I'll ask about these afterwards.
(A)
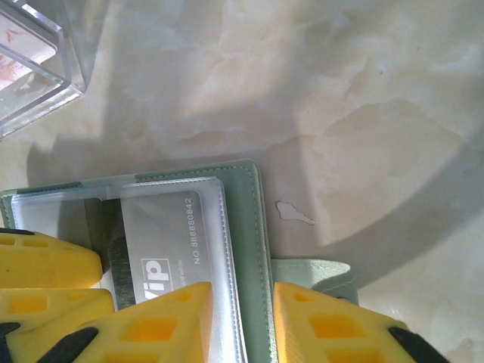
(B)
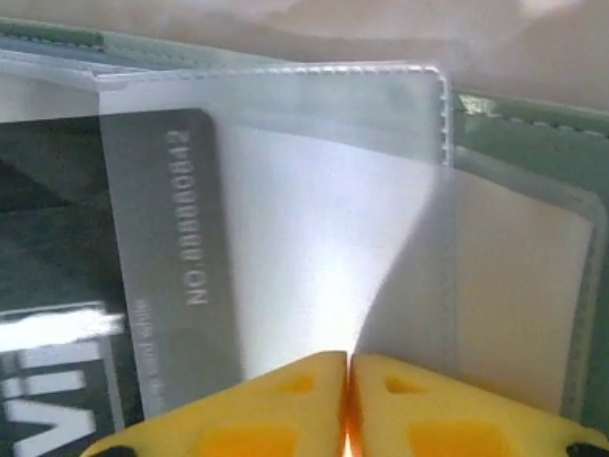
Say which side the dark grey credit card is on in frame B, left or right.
Left.
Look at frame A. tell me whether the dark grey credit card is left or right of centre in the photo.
Left.
